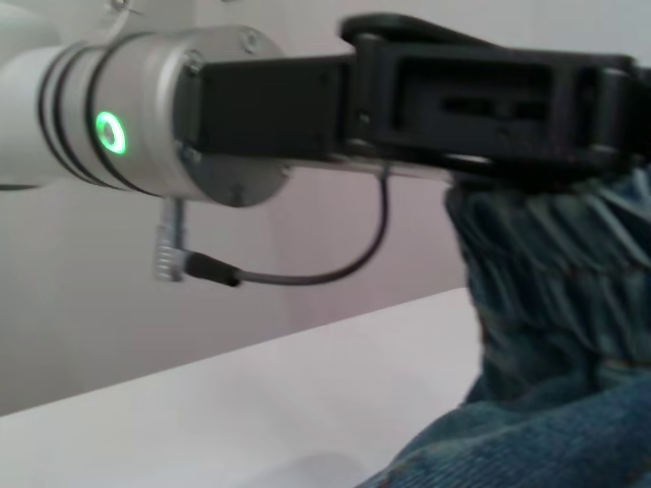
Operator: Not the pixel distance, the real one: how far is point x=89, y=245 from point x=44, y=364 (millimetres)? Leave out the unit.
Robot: 158
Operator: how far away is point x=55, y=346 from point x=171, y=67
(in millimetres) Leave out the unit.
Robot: 636
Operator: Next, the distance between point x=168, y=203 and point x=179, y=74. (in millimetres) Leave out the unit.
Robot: 63
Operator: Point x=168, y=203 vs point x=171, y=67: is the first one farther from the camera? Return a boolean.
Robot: True
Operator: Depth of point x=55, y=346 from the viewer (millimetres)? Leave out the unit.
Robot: 777
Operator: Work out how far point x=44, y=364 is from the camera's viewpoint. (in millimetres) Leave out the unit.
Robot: 774
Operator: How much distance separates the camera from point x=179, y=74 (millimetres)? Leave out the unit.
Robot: 243
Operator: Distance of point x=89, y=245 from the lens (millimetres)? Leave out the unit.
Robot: 773
